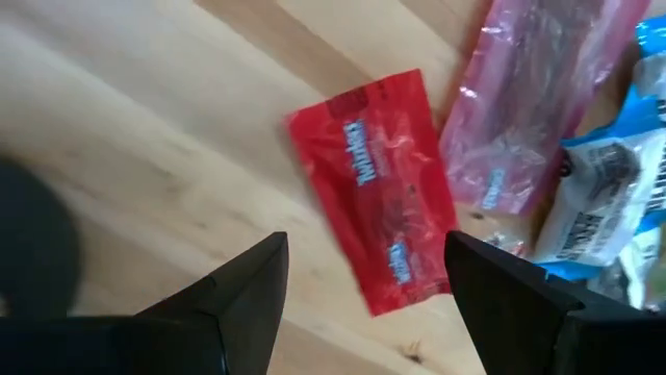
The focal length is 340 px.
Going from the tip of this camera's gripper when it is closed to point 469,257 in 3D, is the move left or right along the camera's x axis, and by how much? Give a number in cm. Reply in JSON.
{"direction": "right", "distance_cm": 2.4}

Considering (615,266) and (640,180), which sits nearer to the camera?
(640,180)

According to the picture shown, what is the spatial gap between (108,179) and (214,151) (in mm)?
45

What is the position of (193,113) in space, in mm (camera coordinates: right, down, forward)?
(-56, -29, 130)

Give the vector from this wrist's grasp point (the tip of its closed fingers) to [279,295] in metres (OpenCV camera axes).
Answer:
(-0.027, 0.011, -0.016)

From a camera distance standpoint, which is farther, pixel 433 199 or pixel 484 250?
pixel 433 199

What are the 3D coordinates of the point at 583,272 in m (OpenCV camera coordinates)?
(0.114, 0.040, 0.156)

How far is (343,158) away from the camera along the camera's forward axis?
13.7cm

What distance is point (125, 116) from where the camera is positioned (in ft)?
0.42

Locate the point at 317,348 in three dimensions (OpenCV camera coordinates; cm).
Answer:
(-1.1, 8.4, 17.5)

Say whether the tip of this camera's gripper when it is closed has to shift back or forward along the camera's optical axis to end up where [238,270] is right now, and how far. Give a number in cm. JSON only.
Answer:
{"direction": "back", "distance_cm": 3.2}

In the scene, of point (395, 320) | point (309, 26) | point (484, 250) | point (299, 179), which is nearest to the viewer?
point (484, 250)

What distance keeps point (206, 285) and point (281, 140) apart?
7.7cm

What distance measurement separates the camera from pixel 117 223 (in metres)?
0.14

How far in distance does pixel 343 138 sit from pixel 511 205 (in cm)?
7.9

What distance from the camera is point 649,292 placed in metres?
0.16

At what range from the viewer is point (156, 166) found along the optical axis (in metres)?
0.14

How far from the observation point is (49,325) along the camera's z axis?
0.114ft

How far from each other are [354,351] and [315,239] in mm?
70

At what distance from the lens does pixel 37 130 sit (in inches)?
5.02

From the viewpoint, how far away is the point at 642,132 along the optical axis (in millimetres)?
119

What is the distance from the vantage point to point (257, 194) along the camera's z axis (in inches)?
5.62

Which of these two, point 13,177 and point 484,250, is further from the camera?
point 13,177

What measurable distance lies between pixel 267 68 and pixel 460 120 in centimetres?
7.7

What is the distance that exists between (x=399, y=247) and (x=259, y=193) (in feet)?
0.22

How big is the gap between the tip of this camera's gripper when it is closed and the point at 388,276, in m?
0.06

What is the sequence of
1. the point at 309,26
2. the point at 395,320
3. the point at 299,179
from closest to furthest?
the point at 309,26
the point at 299,179
the point at 395,320
